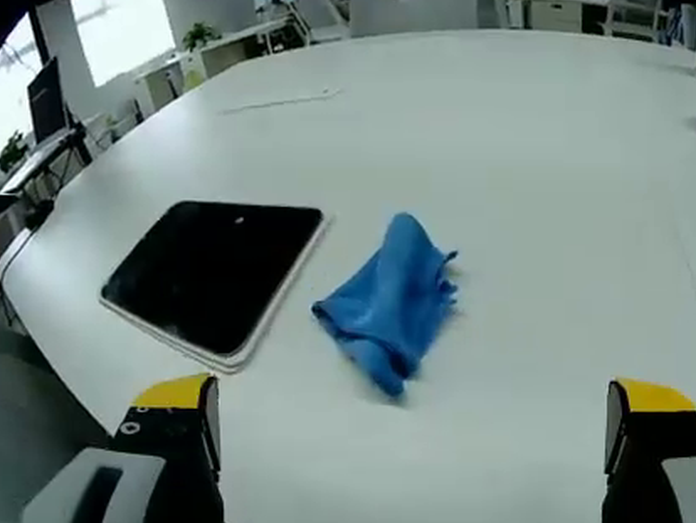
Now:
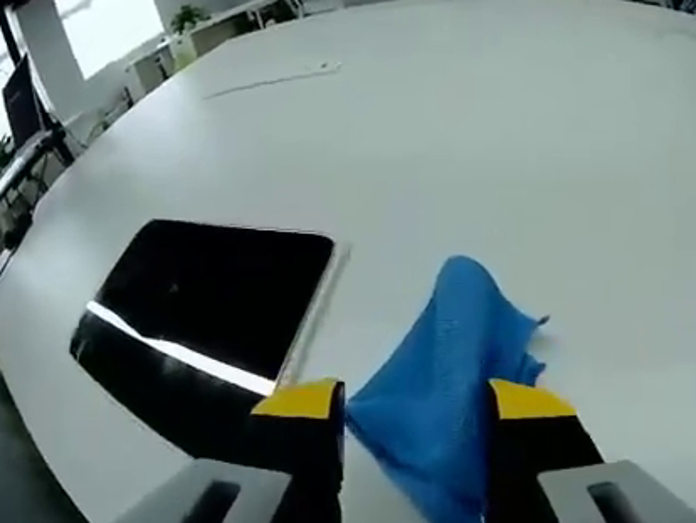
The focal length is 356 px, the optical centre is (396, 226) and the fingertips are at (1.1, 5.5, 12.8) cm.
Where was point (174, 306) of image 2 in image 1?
[194, 259]
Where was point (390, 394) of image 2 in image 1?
[348, 296]
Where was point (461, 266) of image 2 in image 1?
[401, 219]
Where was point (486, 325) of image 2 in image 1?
[411, 252]
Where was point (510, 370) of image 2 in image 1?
[424, 280]
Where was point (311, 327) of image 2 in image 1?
[298, 266]
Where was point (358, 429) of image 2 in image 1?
[323, 315]
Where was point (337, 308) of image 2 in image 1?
[318, 255]
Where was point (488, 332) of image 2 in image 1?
[411, 256]
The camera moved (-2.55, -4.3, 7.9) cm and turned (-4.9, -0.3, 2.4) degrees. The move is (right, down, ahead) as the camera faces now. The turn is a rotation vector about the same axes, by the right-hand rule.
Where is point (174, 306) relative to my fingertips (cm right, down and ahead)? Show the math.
Same point in image 1: (194, 259)
Lens distortion: too large to triangulate
Estimated depth ≈ 20.7 cm
Right of the camera ≈ -15.4 cm
Down from the camera ≈ 5.6 cm
From the fingertips = (right, down, depth) - fingertips = (-15.4, 5.6, 20.7) - (1.1, 5.5, 12.8) = (-16.5, 0.1, 7.9) cm
Between the fingers? no
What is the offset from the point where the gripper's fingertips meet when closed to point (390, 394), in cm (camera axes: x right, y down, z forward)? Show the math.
Same point in image 1: (348, 296)
Lens distortion: too large to triangulate
Estimated depth ≈ 14.2 cm
Right of the camera ≈ -0.2 cm
Down from the camera ≈ 7.3 cm
From the fingertips = (right, down, depth) - fingertips = (-0.2, 7.3, 14.2) - (1.1, 5.5, 12.8) = (-1.3, 1.8, 1.4) cm
Between the fingers? maybe
